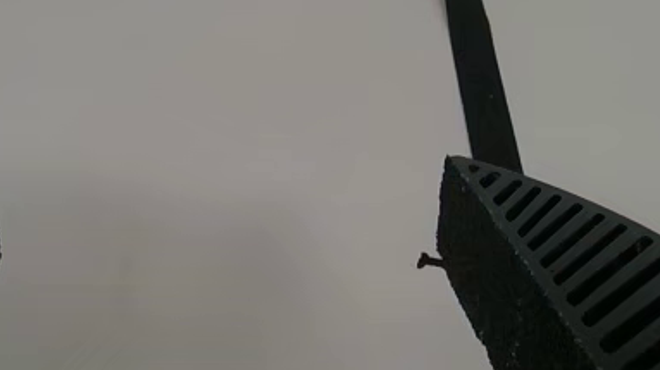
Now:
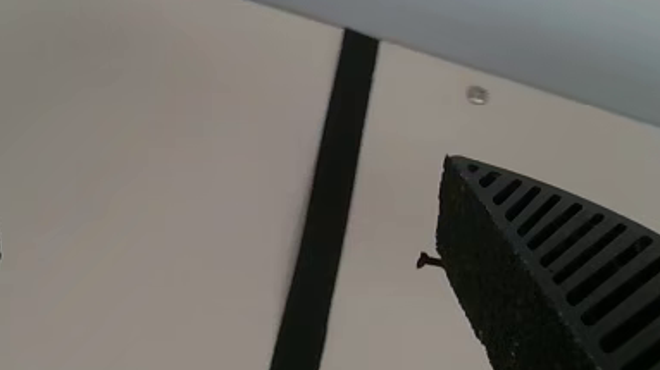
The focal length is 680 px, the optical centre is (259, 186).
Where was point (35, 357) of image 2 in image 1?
[264, 67]
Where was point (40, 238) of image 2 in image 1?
[237, 3]
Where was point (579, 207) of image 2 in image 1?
on the gripper
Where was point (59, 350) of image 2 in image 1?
[281, 60]
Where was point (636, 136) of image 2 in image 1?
out of view
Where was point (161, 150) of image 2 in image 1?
out of view
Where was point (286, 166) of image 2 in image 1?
out of view
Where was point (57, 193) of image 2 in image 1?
out of view
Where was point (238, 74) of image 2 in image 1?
out of view
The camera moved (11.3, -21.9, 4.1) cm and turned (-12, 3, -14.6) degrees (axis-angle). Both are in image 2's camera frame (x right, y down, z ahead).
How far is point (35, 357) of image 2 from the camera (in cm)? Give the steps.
Same point in image 1: (264, 67)
Lens distortion: small
Corrected for the turn = (264, 67) rotated by (12, -3, 14.6) degrees = (278, -85)
Disparity in y = -85 − 357 = -442 px
Pixels from centre = -85 − 186 = -271 px
Depth = (focal length × move down − pixels from centre × move ahead) ÷ disparity = (680 × (-21.9) − (-271) × 4.1) ÷ (-442) = (-14892 − (-1111.1)) ÷ (-442) = -13780.9 ÷ (-442) = 31.2 cm
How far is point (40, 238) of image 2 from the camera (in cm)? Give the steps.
Same point in image 1: (237, 3)
Lens distortion: small
Corrected for the turn = (237, 3) rotated by (12, -3, 14.6) degrees = (268, -165)
Disparity in y = -165 − 238 = -403 px
Pixels from centre = -165 − 186 = -351 px
Depth = (focal length × move down − pixels from centre × move ahead) ÷ disparity = (680 × (-21.9) − (-351) × 4.1) ÷ (-403) = (-14892 − (-1439.1)) ÷ (-403) = -13452.9 ÷ (-403) = 33.4 cm
